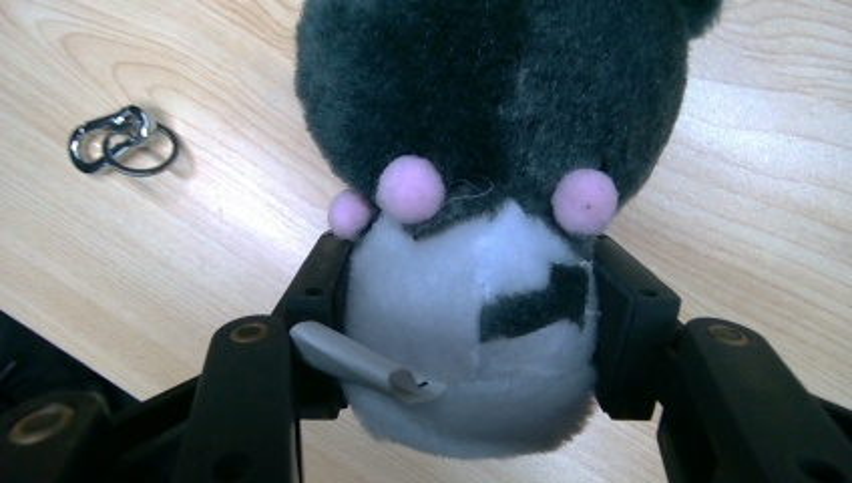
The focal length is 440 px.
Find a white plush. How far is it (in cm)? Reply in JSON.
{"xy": [509, 409], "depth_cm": 7.7}
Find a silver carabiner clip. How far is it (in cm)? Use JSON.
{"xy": [125, 131], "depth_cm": 19.7}
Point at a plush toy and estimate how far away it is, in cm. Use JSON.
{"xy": [493, 105], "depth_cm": 7.1}
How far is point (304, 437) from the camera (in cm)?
20.6
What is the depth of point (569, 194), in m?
0.074
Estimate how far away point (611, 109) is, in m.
0.071
